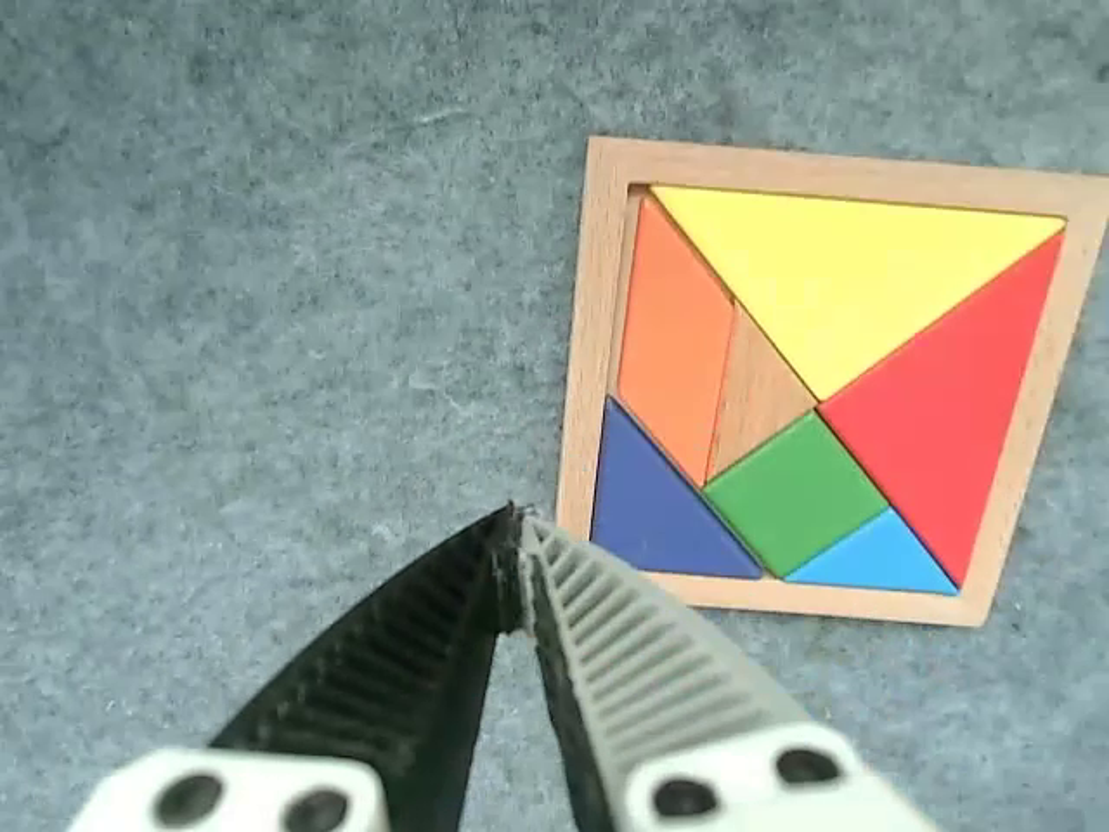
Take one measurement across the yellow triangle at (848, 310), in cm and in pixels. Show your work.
Actual span ≈ 4.4 cm
Opposite edges: (842, 387), (857, 202)
Apparent span = √((857 − 842)² + (387 − 202)²) = 186 px
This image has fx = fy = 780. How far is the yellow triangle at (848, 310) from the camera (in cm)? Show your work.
Distance from the camera = focal length × actual span / apparent span = 780 × 4.4 / 186 = 18.5 cm
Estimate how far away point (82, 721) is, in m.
0.243
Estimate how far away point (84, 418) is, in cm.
21.0
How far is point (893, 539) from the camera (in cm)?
20.8
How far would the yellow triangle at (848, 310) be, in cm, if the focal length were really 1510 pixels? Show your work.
Distance from the camera = focal length × actual span / apparent span = 1510 × 4.4 / 186 = 35.7 cm
